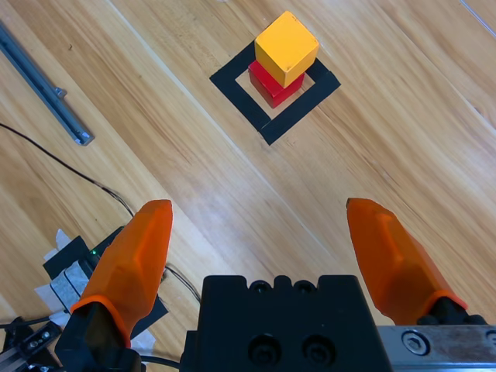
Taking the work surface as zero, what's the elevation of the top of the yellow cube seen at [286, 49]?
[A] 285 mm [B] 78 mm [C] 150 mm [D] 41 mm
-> [B]
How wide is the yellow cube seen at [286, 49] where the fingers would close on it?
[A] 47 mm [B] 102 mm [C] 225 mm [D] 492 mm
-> [A]
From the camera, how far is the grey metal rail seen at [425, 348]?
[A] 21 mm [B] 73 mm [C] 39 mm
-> [B]
